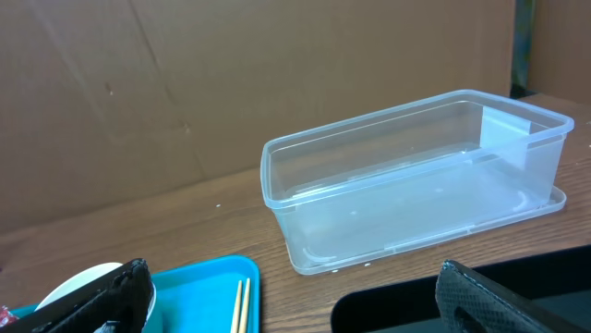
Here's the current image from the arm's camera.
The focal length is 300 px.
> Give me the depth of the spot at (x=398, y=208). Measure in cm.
31.2 centimeters
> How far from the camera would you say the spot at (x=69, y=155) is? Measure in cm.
59.9 centimeters
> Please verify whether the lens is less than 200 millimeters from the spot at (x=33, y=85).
no
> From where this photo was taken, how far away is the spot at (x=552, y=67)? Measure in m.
0.579 meters
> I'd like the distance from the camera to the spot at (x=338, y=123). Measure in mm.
442 millimeters
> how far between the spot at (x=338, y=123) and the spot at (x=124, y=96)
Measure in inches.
15.9 inches
